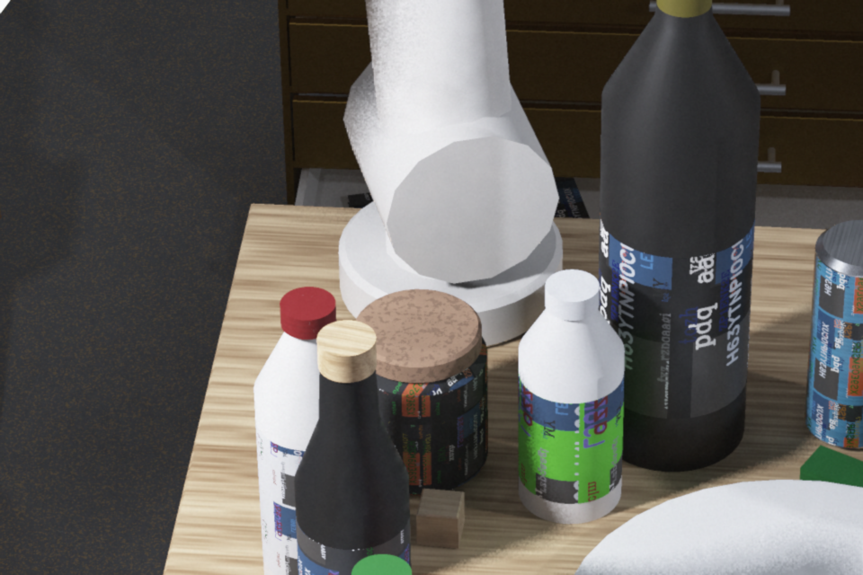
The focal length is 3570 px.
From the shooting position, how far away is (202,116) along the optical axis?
4033 mm

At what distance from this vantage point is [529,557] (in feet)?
6.645

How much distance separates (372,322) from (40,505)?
150.4cm

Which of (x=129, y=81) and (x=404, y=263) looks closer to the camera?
(x=404, y=263)

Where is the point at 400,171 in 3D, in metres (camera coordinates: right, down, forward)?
(-0.018, -0.069, 2.109)

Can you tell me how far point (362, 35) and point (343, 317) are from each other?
1.479m

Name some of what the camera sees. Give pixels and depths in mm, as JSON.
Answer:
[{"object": "block", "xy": [832, 468], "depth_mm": 2065}]

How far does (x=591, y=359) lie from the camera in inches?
78.21

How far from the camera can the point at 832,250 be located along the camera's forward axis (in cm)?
203.1

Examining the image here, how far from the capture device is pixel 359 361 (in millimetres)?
1804

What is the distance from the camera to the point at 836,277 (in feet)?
6.641

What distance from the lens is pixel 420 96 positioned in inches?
82.64

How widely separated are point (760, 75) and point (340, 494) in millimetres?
1878

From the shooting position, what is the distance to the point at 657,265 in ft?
6.551

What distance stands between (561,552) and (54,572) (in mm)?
1455

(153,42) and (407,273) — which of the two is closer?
(407,273)

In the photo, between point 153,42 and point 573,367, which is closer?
point 573,367

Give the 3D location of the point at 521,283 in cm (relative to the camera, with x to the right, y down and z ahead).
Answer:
(5.5, -0.2, 217.5)
